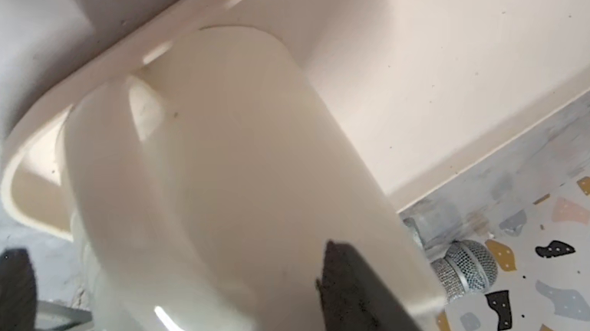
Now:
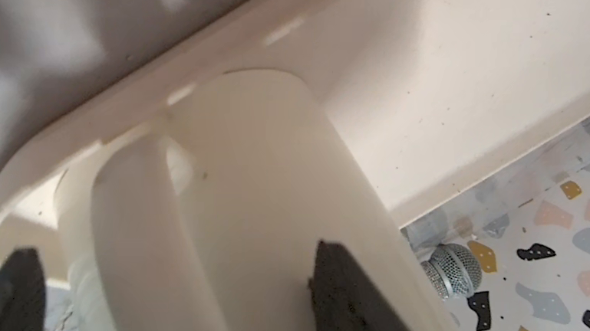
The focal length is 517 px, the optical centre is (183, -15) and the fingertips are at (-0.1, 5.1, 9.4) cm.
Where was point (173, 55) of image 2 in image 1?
[160, 19]
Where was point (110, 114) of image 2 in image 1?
[106, 68]
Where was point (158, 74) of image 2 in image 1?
[145, 35]
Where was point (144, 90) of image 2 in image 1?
[133, 48]
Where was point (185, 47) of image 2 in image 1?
[170, 12]
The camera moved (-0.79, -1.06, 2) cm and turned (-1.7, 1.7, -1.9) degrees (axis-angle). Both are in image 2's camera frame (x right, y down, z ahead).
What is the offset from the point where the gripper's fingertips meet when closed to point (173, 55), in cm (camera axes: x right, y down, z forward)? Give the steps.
Match in image 1: (160, 19)
Lens distortion: small
With the camera's turn undone = (160, 19) rotated by (1.7, -1.7, 1.9) degrees = (144, 3)
Parallax in y = 3 − 55 = -52 px
Pixels from centre = 3 − (-15) = 18 px
Depth = (focal length × move down − pixels from centre × move ahead) / parallax = (517 × (-1.06) − 18 × 2) / (-52) = (-548.02 − 36) / (-52) = -584.02 / (-52) = 11.2 cm
Right of the camera = (x − centre x) × depth / focal length = (173 − 183) × 11.2 / 517 = -0.2 cm
Down from the camera = (y − centre y) × depth / focal length = (55 − (-15)) × 11.2 / 517 = 1.5 cm
From the fingertips = (right, down, depth) − fingertips = (-0.2, 1.5, 11.2) − (-0.1, 5.1, 9.4) = (-0.1, -3.6, 1.8) cm
If I closed now, would that point be between the fingertips? no
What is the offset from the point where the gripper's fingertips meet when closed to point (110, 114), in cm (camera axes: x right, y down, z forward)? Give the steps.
Match in image 1: (106, 68)
Lens distortion: small
With the camera's turn undone = (106, 68) rotated by (1.7, -1.7, 1.9) degrees = (88, 50)
Parallax in y = 50 − 114 = -64 px
Pixels from centre = 50 − (-15) = 65 px
Depth = (focal length × move down − pixels from centre × move ahead) / parallax = (517 × (-1.06) − 65 × 2) / (-64) = (-548.02 − 130) / (-64) = -678.02 / (-64) = 10.6 cm
Right of the camera = (x − centre x) × depth / focal length = (110 − 183) × 10.6 / 517 = -1.5 cm
Down from the camera = (y − centre y) × depth / focal length = (114 − (-15)) × 10.6 / 517 = 2.6 cm
From the fingertips = (right, down, depth) − fingertips = (-1.5, 2.6, 10.6) − (-0.1, 5.1, 9.4) = (-1.4, -2.5, 1.2) cm
If I closed now, would that point be between the fingertips? no
